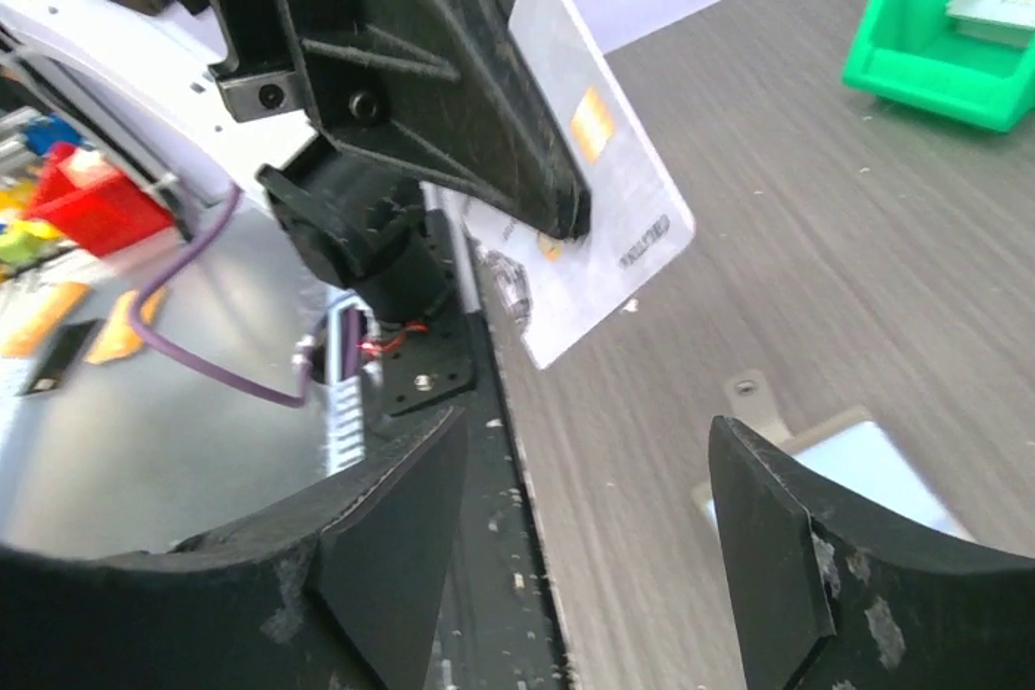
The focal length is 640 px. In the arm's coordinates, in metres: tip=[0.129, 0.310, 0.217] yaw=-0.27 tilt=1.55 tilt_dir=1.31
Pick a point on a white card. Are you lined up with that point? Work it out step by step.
White card: at (562, 280)
Spot straight below the gripper: (709, 645)
Error right in the image ≈ 0.006 m (as if seen from straight overhead; perspective puts the point's pixel left of the landing spot)
Error up in the image ≈ 0.015 m
Image right, in the arm's axes = (cos(yaw), sin(yaw)) = (cos(-0.27), sin(-0.27)) = (0.964, -0.267)
Image up, in the arm's axes = (-sin(yaw), cos(yaw)) = (0.267, 0.964)
Move = error right × image right + error up × image up = 0.006 × (0.964, -0.267) + 0.015 × (0.267, 0.964) = (0.010, 0.013) m
Target = tip + move = (0.129, 0.310) + (0.010, 0.013) = (0.139, 0.323) m
Distance to move = √(0.010² + 0.013²) = 0.016 m
Lined up (within 0.02 m)? 0.016 < 0.02, so yes
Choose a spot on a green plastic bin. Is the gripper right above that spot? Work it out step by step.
Green plastic bin: at (975, 80)
Spot straight below the gripper: (709, 645)
Error right in the image ≈ 0.208 m
Error up in the image ≈ 0.303 m
Image right, in the arm's axes = (cos(yaw), sin(yaw)) = (cos(-0.27), sin(-0.27)) = (0.964, -0.267)
Image up, in the arm's axes = (-sin(yaw), cos(yaw)) = (0.267, 0.964)
Move = error right × image right + error up × image up = 0.208 × (0.964, -0.267) + 0.303 × (0.267, 0.964) = (0.281, 0.237) m
Target = tip + move = (0.129, 0.310) + (0.281, 0.237) = (0.410, 0.547) m
Distance to move = √(0.281² + 0.237²) = 0.368 m
Lined up (within 0.02 m)? 0.368 ≥ 0.02, so no
